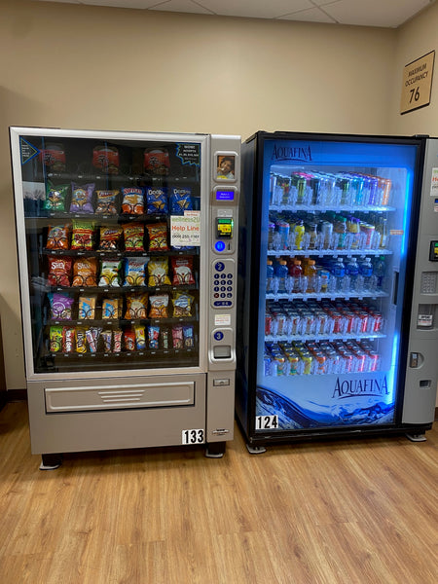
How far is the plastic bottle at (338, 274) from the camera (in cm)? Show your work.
Endpoints: (338, 257), (335, 292)
Real size: about 23.5 cm
Size in the image = sqrt((338 - 335)^2 + (292 - 257)^2) = 35 px
Focal length: about 430 px
Depth = focal length * real size / size in the image = 430 * 23.5 / 35 = 288.7 cm
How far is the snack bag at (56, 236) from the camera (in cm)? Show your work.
Endpoints: (57, 225), (57, 250)
Real size: about 14.7 cm
Size in the image = 250 - 225 = 25 px
Depth = focal length * real size / size in the image = 430 * 14.7 / 25 = 252.8 cm
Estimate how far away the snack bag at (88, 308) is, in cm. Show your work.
Endpoints: (87, 296), (87, 320)
Real size: about 14.5 cm
Size in the image = 320 - 296 = 24 px
Depth = focal length * real size / size in the image = 430 * 14.5 / 24 = 259.8 cm
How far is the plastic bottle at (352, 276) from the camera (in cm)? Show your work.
Endpoints: (352, 257), (351, 290)
Real size: about 23.0 cm
Size in the image = sqrt((352 - 351)^2 + (290 - 257)^2) = 33 px
Depth = focal length * real size / size in the image = 430 * 23.0 / 33 = 299.7 cm
